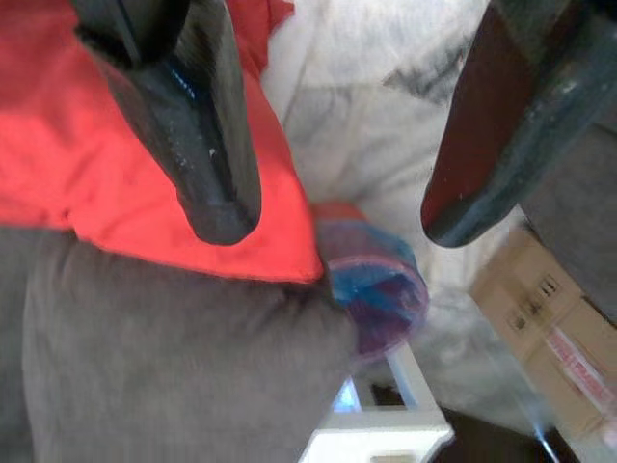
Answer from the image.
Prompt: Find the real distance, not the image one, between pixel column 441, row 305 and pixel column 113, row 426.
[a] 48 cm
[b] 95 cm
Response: b

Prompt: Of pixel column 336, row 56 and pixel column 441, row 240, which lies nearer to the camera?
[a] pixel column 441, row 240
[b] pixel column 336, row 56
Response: a

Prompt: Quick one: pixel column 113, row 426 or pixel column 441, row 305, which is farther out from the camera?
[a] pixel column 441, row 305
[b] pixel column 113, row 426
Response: a

